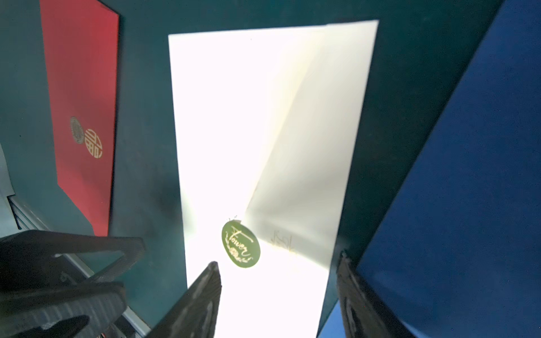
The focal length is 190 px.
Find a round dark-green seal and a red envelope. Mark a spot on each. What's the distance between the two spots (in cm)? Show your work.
Round dark-green seal: pixel (239, 240), depth: about 12.2 cm
Red envelope: pixel (79, 24), depth: about 14.6 cm
Difference in the image plane: about 19.4 cm
Depth difference = 14.6 - 12.2 = 2.4 cm
Straight-line distance = sqrt(difference in the image plane^2 + depth difference^2) = sqrt(19.4^2 + 2.4^2) = 19.5 cm
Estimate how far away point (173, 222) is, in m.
0.152
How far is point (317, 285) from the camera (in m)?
0.103
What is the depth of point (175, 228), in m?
0.153
